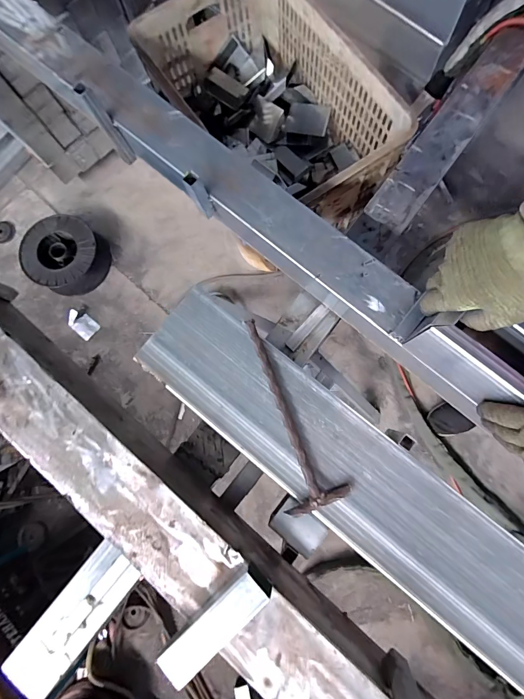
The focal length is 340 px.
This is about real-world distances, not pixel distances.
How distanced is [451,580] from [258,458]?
0.30m

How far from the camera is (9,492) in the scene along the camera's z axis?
112.7 cm

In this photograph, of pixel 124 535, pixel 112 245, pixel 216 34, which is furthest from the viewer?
pixel 112 245

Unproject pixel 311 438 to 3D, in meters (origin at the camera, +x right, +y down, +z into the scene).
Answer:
(0.072, 0.126, 0.482)

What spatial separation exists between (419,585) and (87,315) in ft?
4.09

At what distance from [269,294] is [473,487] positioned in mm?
926

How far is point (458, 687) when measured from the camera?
0.97 metres

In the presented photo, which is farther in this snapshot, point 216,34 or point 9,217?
point 9,217

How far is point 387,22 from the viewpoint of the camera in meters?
0.79

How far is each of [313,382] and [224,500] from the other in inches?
8.90

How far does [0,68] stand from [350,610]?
1799 mm

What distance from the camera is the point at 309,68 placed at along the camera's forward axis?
791mm

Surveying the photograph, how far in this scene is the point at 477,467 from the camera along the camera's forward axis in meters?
1.07

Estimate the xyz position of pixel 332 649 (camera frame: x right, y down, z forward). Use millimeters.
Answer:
(85, 352, 399)

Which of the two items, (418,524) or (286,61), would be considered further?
(286,61)

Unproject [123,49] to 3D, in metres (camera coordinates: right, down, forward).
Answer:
(-0.427, -0.934, 1.103)

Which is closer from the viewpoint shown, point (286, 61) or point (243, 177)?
point (243, 177)

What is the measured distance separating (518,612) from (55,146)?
1.61 metres

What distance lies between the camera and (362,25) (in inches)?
33.32

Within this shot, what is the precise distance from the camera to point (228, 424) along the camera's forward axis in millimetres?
504

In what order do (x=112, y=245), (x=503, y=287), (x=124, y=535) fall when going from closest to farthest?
(x=503, y=287)
(x=124, y=535)
(x=112, y=245)

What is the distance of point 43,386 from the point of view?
486mm

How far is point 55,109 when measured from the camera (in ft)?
3.55
